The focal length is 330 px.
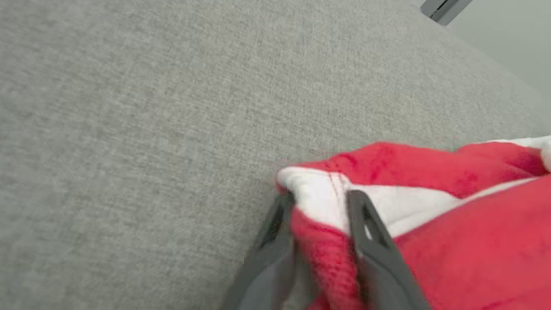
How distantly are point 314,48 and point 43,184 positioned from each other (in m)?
0.123

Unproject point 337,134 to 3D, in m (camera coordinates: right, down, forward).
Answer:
(0.027, -0.009, 0.140)

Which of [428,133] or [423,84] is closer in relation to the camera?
[428,133]

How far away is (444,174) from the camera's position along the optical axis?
0.438 feet

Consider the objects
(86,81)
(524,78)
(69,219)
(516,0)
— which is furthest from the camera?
(524,78)

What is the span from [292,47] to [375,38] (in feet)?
0.234

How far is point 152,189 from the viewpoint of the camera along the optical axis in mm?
101

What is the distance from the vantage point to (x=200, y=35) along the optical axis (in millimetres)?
141

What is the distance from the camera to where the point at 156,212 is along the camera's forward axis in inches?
3.84

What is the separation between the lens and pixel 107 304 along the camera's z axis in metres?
0.083

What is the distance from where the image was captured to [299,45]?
0.163 m

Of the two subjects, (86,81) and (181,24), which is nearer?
(86,81)

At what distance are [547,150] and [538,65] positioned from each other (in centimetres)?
62.7

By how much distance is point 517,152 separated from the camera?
0.162 m

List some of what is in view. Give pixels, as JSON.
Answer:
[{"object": "garment", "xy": [540, 269]}]

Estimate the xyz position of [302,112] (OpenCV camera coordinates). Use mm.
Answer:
(11, -18, 139)

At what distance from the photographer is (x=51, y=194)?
0.091 meters

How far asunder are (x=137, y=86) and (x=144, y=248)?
5.4cm
